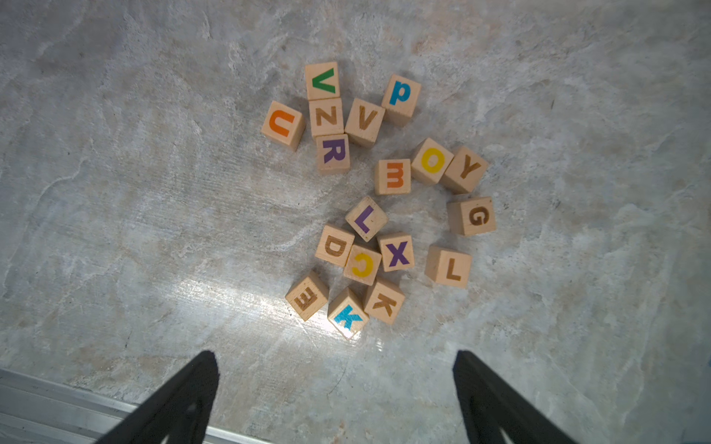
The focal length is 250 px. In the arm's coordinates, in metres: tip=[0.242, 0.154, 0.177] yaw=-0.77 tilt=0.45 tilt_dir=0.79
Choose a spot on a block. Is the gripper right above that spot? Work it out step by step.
Block: at (285, 122)
Spot straight below the gripper: (341, 270)
Offset right in the image ≈ -0.052 m
Offset up in the image ≈ 0.132 m
Image right, in the arm's axes = (cos(yaw), sin(yaw)) = (cos(-0.77), sin(-0.77)) = (0.718, -0.696)
Image up, in the arm's axes = (-sin(yaw), cos(yaw)) = (0.696, 0.718)
Move = offset right · image right + offset up · image up = -0.052 · (0.718, -0.696) + 0.132 · (0.696, 0.718) = (0.055, 0.131) m
New position = tip + move = (0.242, 0.154) + (0.055, 0.131) = (0.297, 0.285) m
Length of the move = √(0.055² + 0.131²) = 0.142 m
Lined up (within 0.02 m)? 0.142 ≥ 0.02, so no
